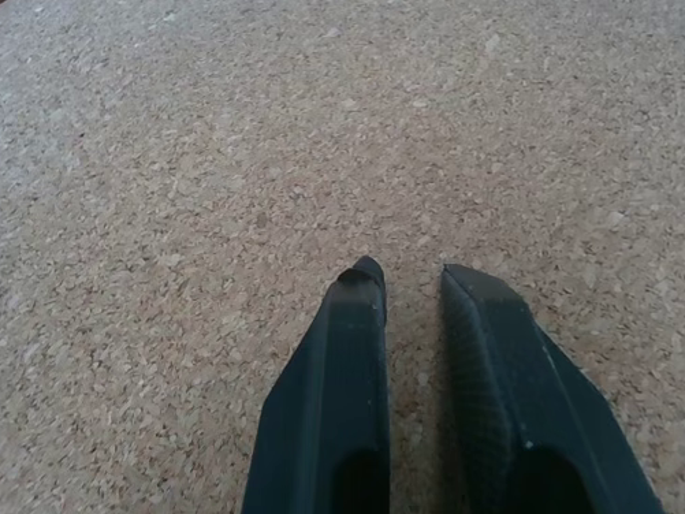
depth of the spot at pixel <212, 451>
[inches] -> approximately 3.7 in
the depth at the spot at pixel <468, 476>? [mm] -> approximately 83 mm
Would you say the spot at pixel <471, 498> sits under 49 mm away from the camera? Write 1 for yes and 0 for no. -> 0
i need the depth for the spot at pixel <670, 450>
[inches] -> approximately 3.3 in
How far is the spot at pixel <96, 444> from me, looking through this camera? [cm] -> approximately 9.9 cm
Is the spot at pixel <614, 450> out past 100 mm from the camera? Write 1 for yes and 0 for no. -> 0
